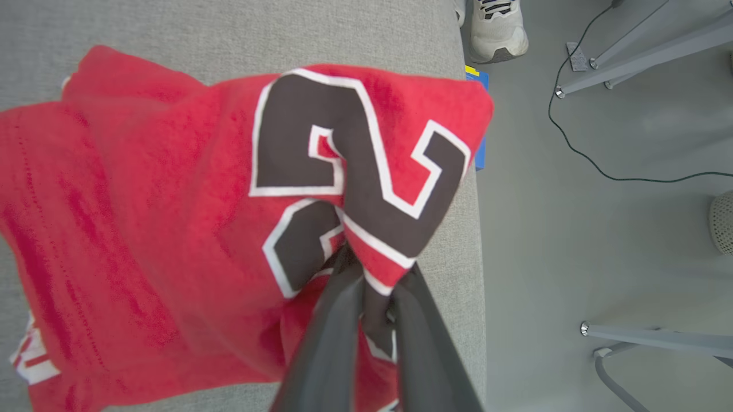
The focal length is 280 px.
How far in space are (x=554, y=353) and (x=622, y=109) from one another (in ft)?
3.099

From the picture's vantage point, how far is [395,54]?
240mm

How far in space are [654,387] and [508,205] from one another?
879 millimetres

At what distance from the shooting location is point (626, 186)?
39.49 inches

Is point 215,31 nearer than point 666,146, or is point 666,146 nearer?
point 215,31

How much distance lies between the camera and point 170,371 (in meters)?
0.140

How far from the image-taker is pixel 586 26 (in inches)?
43.15

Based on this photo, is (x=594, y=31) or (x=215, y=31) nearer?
(x=215, y=31)

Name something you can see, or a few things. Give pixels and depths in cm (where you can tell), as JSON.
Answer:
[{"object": "garment", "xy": [172, 200]}, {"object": "floor", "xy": [601, 241], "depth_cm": 94.2}]

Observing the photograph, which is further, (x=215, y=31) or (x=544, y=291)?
(x=544, y=291)

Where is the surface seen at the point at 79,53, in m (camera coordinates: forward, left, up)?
(0.156, 0.168, 0.089)

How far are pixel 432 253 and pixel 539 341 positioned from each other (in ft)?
2.749

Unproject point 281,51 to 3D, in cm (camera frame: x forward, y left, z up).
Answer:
(20.1, 6.0, 11.0)

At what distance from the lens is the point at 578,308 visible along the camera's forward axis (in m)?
0.883

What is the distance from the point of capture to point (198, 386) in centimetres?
14.6

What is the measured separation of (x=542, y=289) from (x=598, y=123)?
66.5 cm

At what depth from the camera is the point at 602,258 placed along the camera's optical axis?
3.049ft

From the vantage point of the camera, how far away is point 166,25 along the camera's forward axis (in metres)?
0.176
